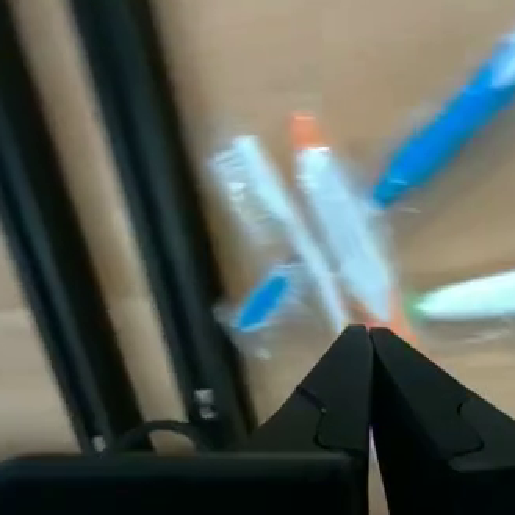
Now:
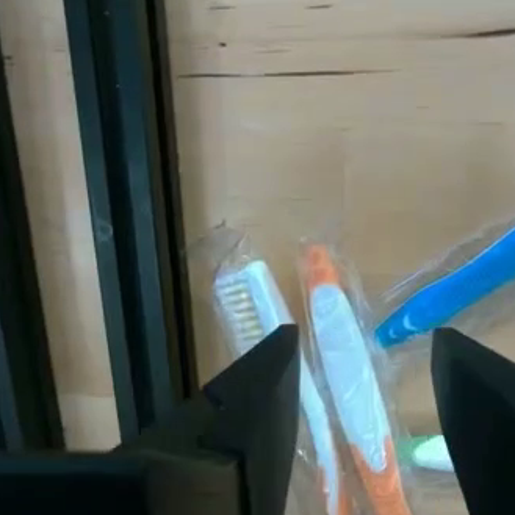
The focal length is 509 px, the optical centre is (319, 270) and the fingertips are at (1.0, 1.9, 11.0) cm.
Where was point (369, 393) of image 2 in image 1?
[368, 252]
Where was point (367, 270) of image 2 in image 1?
[352, 131]
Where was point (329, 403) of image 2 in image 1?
[332, 263]
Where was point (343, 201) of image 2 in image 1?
[319, 67]
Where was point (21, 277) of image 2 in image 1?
[58, 199]
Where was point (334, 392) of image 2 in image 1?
[336, 253]
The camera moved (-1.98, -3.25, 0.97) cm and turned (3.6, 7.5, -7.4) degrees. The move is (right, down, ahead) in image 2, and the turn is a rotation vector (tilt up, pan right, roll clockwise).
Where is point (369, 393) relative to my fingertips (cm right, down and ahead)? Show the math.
Same point in image 1: (368, 252)
Lens distortion: small
Corrected for the turn = (368, 252) rotated by (-3.6, -7.5, 7.4) degrees = (301, 286)
Shift in y = 286 - 393 = -107 px
Pixels from centre = 286 - 270 = 16 px
Depth = (focal length * move down - pixels from centre * move ahead) / shift = (509 * (-3.25) - 16 * 0.97) / (-107) = (-1654.25 - 15.52) / (-107) = -1669.77 / (-107) = 15.6 cm
Right of the camera = (x - centre x) * depth / focal length = (369 - 319) * 15.6 / 509 = 1.5 cm
Down from the camera = (y - centre y) * depth / focal length = (393 - 270) * 15.6 / 509 = 3.8 cm
Offset = (right, down, depth) - fingertips = (1.5, 3.8, 15.6) - (1.0, 1.9, 11.0) = (0.5, 1.9, 4.6) cm
Between the fingers? no
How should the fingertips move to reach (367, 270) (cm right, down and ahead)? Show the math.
Same point in image 1: (352, 131)
Lens distortion: small
Corrected for the turn = (352, 131) rotated by (-3.6, -7.5, 7.4) degrees = (301, 166)
Shift in y = 166 - 270 = -104 px
Pixels from centre = 166 - 270 = -104 px
Depth = (focal length * move down - pixels from centre * move ahead) / shift = (509 * (-3.25) - (-104) * 0.97) / (-104) = (-1654.25 - (-100.88)) / (-104) = -1553.37 / (-104) = 14.9 cm
Right of the camera = (x - centre x) * depth / focal length = (367 - 319) * 14.9 / 509 = 1.4 cm
Down from the camera = (y - centre y) * depth / focal length = (270 - 270) * 14.9 / 509 = 0.0 cm
Offset = (right, down, depth) - fingertips = (1.4, 0.0, 14.9) - (1.0, 1.9, 11.0) = (0.4, -1.9, 3.9) cm
Between the fingers? no
